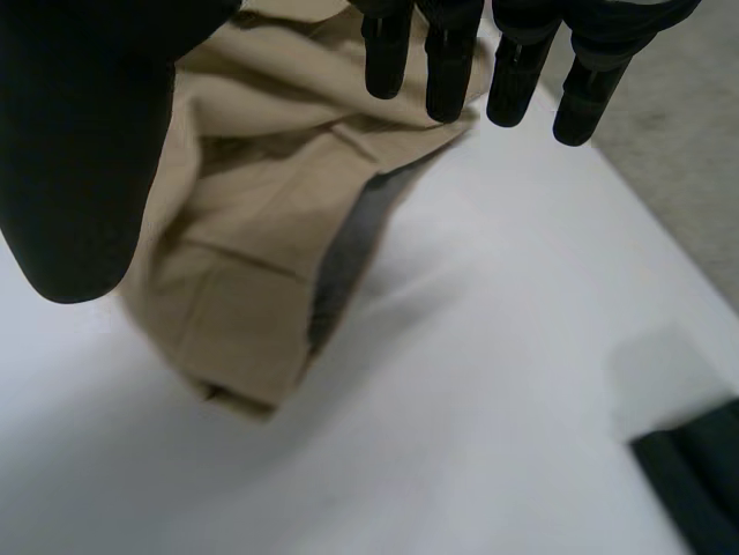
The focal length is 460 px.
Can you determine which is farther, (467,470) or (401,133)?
(401,133)

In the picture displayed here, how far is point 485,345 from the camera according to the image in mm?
298

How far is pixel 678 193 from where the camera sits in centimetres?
55.9

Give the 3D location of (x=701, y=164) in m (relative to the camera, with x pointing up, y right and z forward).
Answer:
(0.130, 0.400, 0.537)

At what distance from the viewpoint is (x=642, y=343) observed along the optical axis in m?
0.39

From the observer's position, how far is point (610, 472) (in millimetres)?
294

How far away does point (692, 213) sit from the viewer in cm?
55.4

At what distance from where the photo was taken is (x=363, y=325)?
0.26 meters

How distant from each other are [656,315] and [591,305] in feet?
0.34

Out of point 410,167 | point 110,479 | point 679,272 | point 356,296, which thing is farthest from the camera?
point 679,272

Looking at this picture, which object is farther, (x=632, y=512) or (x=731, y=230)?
(x=731, y=230)

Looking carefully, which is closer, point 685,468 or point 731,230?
point 685,468

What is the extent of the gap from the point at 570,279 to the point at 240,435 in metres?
0.30

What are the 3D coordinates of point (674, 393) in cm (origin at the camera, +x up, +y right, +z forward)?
(-10.0, 25.9, 37.7)

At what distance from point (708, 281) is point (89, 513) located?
2.166ft

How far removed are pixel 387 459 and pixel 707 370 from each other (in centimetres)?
36.8

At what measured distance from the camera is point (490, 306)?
317mm

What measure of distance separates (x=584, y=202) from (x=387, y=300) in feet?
1.04

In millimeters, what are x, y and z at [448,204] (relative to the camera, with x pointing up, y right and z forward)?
(54, 64, 352)

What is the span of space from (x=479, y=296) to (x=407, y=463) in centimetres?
13.0

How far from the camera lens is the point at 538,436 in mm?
283

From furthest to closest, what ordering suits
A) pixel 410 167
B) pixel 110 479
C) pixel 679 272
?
pixel 679 272 → pixel 410 167 → pixel 110 479

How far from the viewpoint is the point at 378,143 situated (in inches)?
13.23
